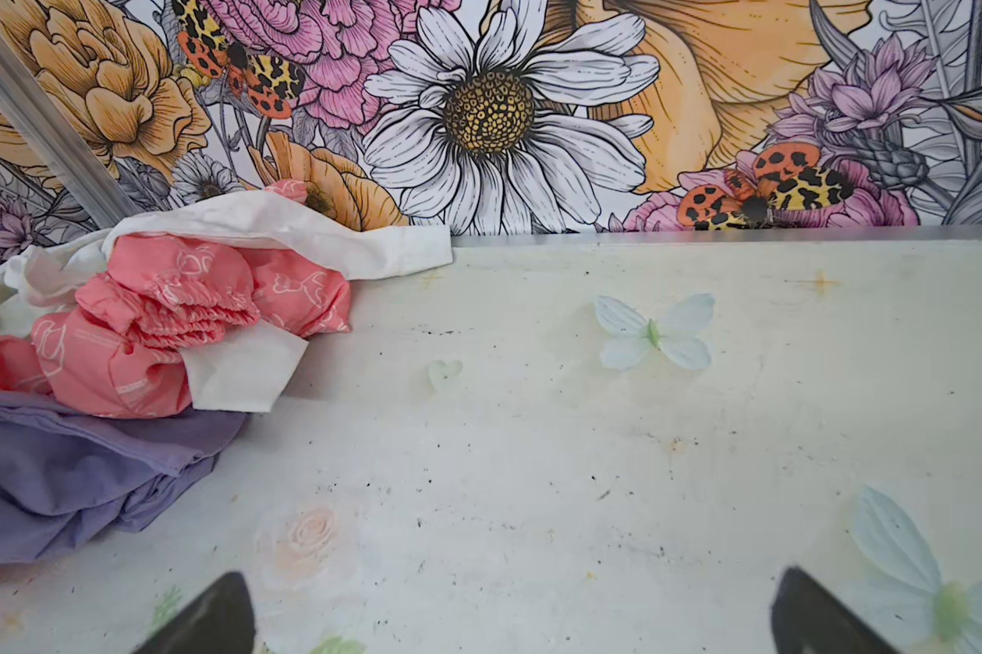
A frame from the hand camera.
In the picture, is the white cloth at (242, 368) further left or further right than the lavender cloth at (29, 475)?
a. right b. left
a
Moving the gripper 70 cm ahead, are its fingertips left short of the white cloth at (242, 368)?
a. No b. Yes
a
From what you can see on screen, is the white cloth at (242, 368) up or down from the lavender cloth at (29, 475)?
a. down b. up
b
